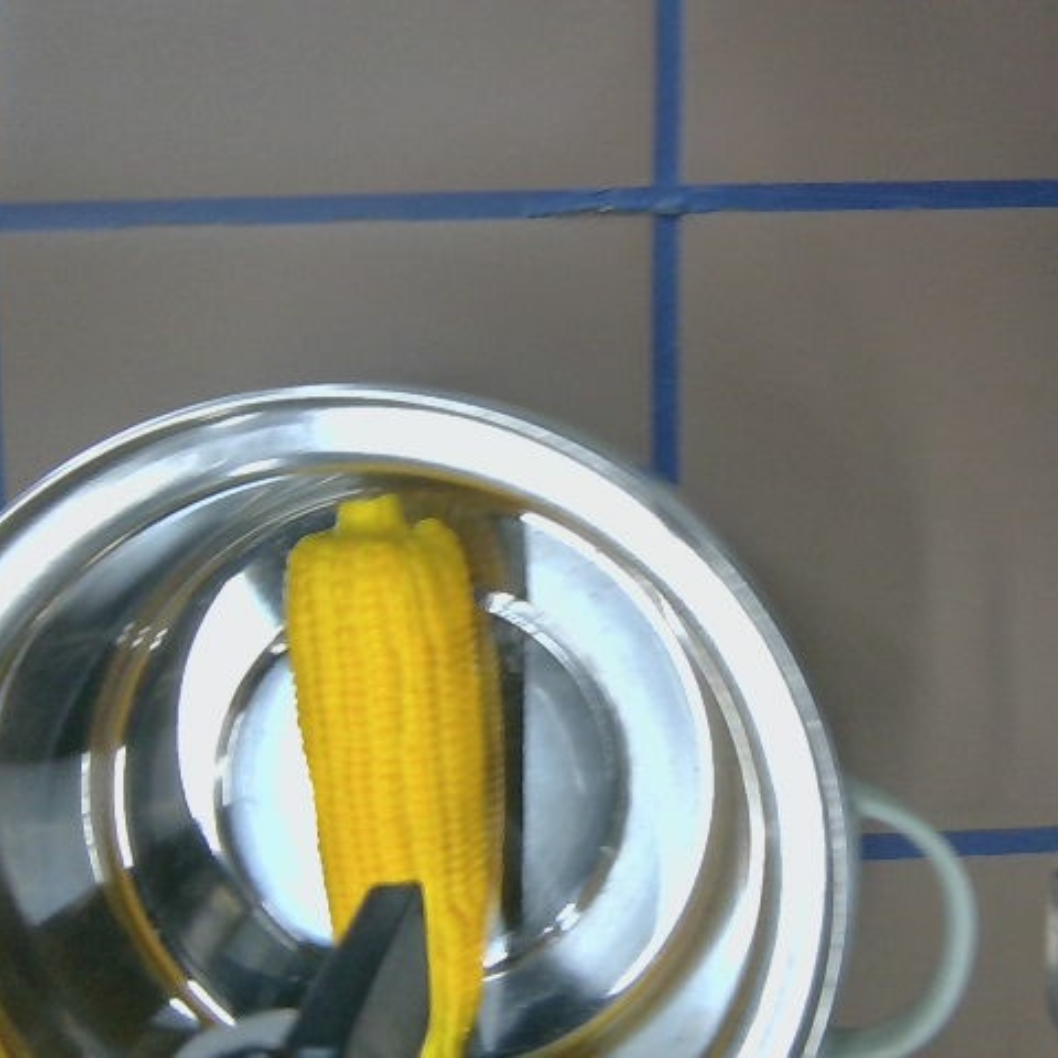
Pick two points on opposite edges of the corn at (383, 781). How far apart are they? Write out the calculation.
True size ≈ 5.4 cm
Edge pixels: (317, 792), (500, 764)
Size in the image = √((500 - 317)² + (792 - 764)²) = 185 px
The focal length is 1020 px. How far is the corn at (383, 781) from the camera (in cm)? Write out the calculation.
Distance from the camera = focal length · true size / size in the image = 1020 · 5.4 / 185 = 29.8 cm
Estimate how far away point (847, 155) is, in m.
0.36
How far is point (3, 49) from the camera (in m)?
0.35
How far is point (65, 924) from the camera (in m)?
0.30
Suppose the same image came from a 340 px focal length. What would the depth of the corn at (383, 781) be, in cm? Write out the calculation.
Distance from the camera = focal length · true size / size in the image = 340 · 5.4 / 185 = 9.9 cm
